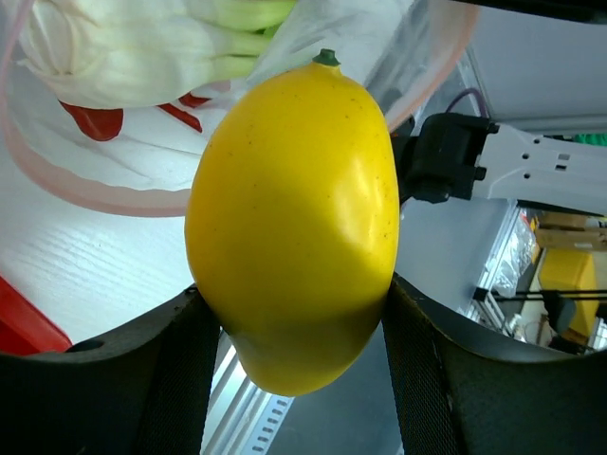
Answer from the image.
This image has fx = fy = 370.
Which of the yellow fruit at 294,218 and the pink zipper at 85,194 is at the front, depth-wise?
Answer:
The yellow fruit.
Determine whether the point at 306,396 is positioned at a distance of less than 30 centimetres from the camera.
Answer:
No.
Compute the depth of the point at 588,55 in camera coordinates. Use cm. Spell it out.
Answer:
Fifty-four centimetres.
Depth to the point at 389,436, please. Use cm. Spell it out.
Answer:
Sixty-two centimetres.
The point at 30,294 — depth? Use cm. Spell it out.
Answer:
Twenty-six centimetres.
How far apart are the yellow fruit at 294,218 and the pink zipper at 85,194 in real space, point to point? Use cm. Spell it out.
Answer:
Twenty-five centimetres.
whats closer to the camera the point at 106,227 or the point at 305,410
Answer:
The point at 106,227.
